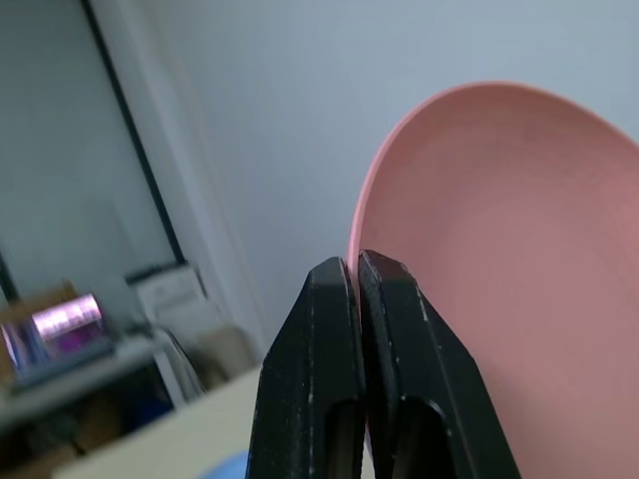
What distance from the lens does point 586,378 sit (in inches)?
5.49

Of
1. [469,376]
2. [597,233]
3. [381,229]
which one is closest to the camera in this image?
[469,376]

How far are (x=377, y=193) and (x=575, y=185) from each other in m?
0.104

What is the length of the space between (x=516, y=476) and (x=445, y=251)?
0.284 feet

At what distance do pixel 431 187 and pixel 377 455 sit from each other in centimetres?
9.0

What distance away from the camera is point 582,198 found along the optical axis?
0.172m

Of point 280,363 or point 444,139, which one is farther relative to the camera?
point 444,139

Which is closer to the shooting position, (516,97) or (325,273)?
(325,273)

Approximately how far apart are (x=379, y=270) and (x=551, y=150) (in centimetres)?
12.3

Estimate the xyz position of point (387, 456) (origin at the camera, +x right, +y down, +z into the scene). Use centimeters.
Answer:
(1.0, 3.4, 6.5)

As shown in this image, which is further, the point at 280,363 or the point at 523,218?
the point at 523,218

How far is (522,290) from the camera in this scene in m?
0.145

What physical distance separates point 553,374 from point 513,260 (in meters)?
0.039

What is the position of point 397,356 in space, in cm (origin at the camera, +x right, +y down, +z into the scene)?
(1.2, 1.8, 6.4)

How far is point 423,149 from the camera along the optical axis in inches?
5.28

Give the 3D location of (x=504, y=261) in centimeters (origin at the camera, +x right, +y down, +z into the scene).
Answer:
(6.3, 0.8, 14.6)

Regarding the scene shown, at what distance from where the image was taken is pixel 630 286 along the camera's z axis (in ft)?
0.549

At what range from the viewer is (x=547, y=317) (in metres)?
0.145

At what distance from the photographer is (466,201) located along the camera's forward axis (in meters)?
0.147

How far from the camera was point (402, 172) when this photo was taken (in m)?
0.126

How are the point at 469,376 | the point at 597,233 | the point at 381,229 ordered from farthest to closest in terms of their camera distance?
the point at 597,233
the point at 381,229
the point at 469,376

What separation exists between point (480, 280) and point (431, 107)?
57 mm

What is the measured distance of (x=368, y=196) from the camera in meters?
0.106
